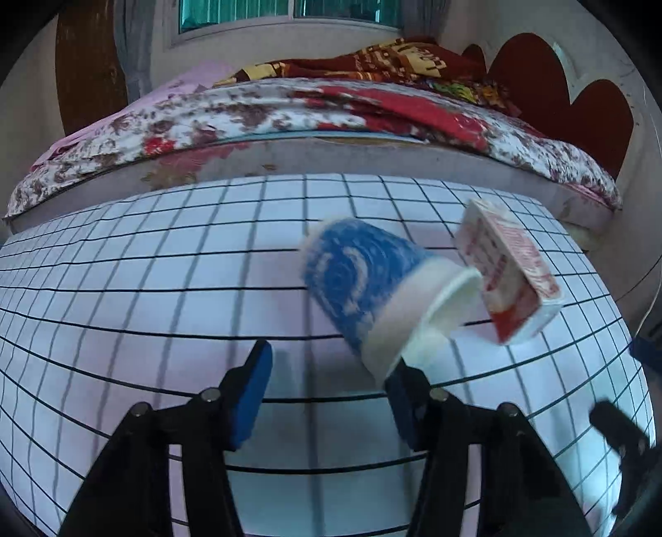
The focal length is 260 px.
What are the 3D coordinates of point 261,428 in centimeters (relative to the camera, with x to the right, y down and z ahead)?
(-3.2, 7.4, 10.9)

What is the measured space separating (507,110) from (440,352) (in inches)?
53.64

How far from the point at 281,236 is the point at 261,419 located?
5.61 inches

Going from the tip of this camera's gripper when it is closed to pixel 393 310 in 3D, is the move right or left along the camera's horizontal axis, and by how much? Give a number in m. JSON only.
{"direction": "right", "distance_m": 0.026}

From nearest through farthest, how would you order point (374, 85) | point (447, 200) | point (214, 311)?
point (214, 311) < point (447, 200) < point (374, 85)

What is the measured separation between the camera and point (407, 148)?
1.028ft

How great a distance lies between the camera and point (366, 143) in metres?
0.31

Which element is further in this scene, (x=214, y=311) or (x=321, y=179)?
(x=321, y=179)

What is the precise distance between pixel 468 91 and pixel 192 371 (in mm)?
1318

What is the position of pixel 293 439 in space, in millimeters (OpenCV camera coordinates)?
(-15, 77, 106)

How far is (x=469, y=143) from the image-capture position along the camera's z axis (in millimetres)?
305

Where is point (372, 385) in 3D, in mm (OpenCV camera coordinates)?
(26, 56, 127)

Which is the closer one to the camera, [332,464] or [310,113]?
[332,464]

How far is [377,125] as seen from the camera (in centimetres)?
30.1

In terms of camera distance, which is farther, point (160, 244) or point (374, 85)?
point (374, 85)

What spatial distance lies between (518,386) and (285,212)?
237mm

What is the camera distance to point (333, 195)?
0.819 feet

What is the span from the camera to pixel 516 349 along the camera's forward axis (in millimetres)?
135

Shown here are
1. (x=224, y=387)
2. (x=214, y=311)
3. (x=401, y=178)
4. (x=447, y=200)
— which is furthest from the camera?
(x=401, y=178)

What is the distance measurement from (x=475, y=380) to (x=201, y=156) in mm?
390

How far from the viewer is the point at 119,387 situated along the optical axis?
0.359 ft

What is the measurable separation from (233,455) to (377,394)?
0.267ft

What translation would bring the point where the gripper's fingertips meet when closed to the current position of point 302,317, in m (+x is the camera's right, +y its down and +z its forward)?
(-0.013, -0.013, 0.024)

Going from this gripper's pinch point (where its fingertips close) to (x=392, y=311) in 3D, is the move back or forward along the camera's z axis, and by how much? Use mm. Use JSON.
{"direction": "back", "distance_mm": 38}

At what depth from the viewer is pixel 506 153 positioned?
306 mm

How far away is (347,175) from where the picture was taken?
11.23 inches

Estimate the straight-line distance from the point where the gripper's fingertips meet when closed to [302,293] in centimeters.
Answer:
4.7
